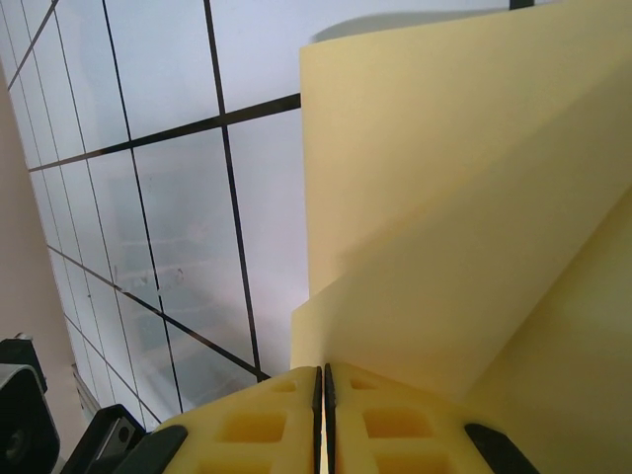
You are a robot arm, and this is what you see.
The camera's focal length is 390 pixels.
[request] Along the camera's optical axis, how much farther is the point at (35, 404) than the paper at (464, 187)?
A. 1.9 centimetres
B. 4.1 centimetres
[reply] B
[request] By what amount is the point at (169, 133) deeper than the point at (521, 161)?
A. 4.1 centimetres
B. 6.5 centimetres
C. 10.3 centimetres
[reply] C
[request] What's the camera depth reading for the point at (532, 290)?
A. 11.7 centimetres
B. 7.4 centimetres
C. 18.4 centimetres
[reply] B
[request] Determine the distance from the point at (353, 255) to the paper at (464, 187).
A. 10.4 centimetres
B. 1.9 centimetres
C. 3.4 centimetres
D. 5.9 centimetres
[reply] C
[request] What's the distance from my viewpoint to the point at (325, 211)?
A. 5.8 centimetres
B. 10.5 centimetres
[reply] B
